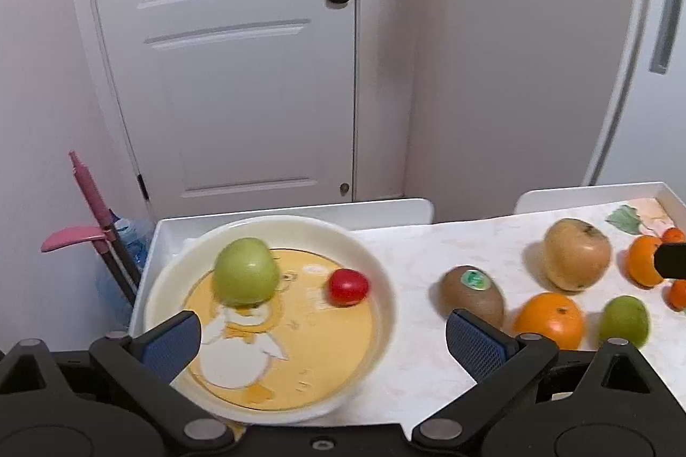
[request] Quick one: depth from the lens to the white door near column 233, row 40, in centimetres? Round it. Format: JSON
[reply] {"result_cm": 106}
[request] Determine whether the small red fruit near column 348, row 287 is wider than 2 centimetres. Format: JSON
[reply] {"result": true}
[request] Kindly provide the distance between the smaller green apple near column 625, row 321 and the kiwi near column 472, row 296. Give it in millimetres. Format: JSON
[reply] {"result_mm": 143}
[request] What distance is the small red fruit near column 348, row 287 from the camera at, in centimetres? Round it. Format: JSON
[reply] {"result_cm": 32}
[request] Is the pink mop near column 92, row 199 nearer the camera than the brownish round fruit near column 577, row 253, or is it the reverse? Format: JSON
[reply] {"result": "brownish round fruit"}
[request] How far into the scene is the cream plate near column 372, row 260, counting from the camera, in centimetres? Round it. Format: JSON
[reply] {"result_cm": 34}
